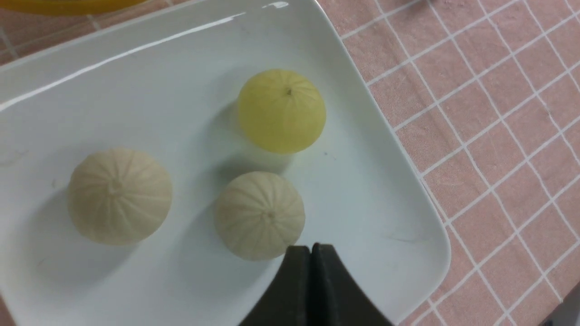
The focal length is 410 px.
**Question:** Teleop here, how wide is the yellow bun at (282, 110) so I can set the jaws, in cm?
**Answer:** 5.4 centimeters

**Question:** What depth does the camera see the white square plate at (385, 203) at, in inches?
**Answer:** 11.0 inches

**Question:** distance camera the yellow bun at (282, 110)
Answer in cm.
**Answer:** 23.4 centimeters

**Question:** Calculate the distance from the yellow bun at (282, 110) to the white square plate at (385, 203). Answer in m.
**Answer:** 0.101 meters

